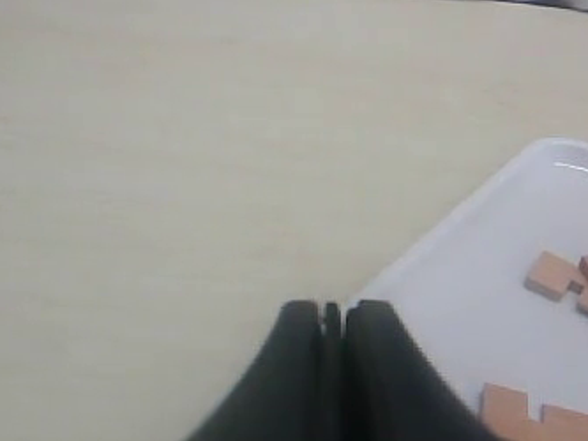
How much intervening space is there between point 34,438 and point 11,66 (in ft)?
0.877

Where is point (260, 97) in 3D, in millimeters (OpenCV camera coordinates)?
(-20, -73, 515)

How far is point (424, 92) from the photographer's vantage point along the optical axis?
53.9 centimetres

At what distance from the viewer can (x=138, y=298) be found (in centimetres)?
37.6

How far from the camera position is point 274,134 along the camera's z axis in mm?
485

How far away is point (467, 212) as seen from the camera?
434 mm

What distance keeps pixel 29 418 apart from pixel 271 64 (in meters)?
0.293

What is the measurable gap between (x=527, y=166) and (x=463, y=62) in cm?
12.5

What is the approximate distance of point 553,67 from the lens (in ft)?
1.909

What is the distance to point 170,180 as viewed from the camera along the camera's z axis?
44.3 centimetres

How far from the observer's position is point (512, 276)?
0.403 metres

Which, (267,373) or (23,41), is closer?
(267,373)

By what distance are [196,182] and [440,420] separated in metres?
0.367

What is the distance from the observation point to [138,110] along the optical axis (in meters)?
0.491

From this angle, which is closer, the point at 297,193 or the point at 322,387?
the point at 322,387

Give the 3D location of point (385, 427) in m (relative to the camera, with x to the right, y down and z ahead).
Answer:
(0.009, 0.020, 0.085)

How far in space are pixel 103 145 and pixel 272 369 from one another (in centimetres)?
38.2

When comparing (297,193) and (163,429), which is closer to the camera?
(163,429)

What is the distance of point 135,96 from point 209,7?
12.6cm

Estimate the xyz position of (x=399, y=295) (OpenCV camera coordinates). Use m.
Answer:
(0.048, 0.034, 0.391)

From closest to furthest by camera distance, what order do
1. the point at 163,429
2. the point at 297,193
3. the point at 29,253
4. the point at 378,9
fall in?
the point at 163,429 < the point at 29,253 < the point at 297,193 < the point at 378,9

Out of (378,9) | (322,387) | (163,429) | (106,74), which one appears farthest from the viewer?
(378,9)

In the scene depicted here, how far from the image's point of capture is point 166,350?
1.161 feet
